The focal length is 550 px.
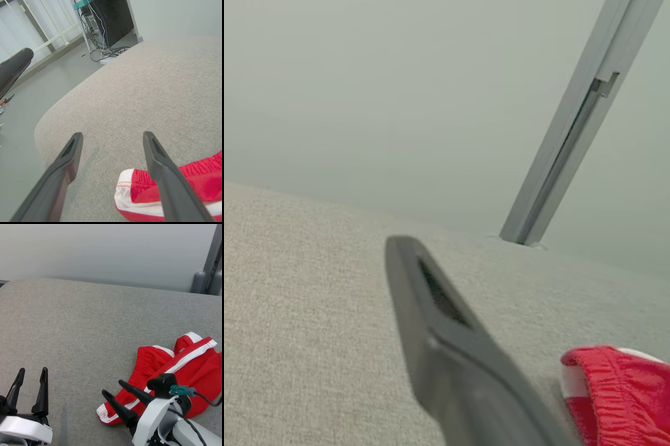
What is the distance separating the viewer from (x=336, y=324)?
12.50 inches

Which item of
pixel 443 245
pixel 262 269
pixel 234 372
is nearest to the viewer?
pixel 234 372

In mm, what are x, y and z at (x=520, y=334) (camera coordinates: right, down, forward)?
(44, 72, 379)

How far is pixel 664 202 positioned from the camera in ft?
2.989

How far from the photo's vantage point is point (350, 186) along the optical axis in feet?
2.585

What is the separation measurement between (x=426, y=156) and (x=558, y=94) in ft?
0.621

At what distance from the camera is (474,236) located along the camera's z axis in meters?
0.523

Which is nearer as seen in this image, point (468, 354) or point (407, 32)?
point (468, 354)

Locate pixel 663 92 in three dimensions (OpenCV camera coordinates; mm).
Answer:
(280, -175, 832)

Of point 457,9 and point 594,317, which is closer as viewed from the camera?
point 594,317

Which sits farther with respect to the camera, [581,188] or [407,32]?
[581,188]

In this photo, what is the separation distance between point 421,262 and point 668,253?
0.917 m

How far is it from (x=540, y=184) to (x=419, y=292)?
77.9cm

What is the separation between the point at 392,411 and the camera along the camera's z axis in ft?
0.899

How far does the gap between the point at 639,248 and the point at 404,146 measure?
0.404 m

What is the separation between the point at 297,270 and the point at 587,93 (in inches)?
22.63

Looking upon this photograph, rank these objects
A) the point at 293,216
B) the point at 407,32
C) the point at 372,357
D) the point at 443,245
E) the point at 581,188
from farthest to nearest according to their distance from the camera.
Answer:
the point at 581,188 > the point at 407,32 > the point at 443,245 > the point at 293,216 > the point at 372,357

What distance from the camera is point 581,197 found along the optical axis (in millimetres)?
885

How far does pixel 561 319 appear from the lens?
0.417 metres

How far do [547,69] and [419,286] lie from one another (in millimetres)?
728

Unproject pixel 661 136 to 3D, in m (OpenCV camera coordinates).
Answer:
(0.286, -0.121, 0.861)

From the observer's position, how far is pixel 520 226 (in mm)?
879

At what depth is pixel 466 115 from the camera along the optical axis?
779mm
